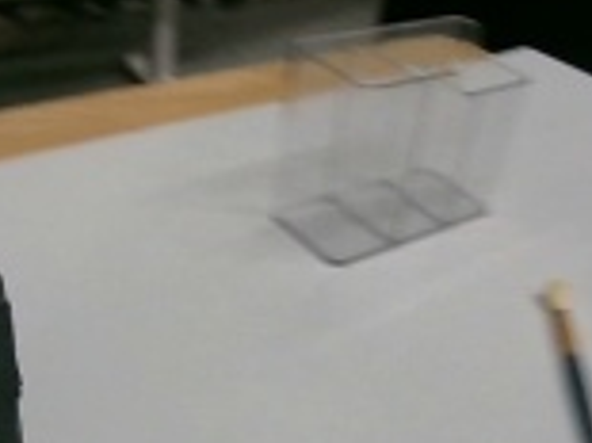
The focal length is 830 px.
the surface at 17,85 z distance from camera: 79.2 in
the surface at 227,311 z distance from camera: 15.6 in
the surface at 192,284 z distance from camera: 16.2 in
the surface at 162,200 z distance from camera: 18.6 in
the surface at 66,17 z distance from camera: 94.8 in
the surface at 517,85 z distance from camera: 17.9 in
